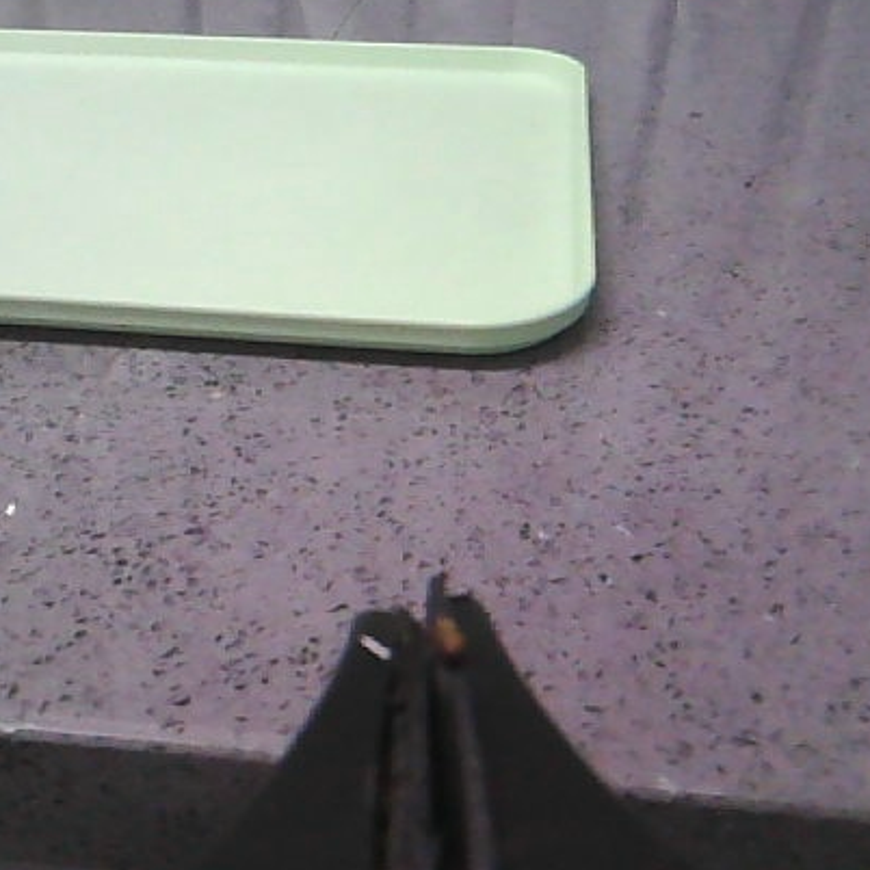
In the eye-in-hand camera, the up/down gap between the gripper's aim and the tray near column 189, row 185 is 0.3 in up.
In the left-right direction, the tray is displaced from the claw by 3.2 in left.
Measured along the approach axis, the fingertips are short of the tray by 11.3 in.
